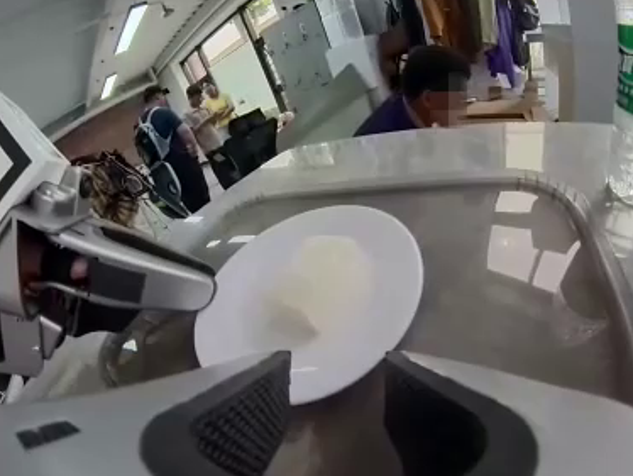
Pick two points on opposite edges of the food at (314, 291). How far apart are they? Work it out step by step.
Physical size: about 8.4 cm
Endpoints: (271, 335), (359, 247)
Size in the image = sqrt((359 - 271)^2 + (335 - 247)^2) = 124 px
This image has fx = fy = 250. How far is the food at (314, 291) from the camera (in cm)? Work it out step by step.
Distance from the camera = focal length * physical size / size in the image = 250 * 8.4 / 124 = 16.9 cm
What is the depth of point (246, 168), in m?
2.319
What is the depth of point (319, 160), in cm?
38.0
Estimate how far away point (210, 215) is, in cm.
35.0
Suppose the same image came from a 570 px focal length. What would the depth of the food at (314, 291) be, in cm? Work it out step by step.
Distance from the camera = focal length * physical size / size in the image = 570 * 8.4 / 124 = 38.6 cm
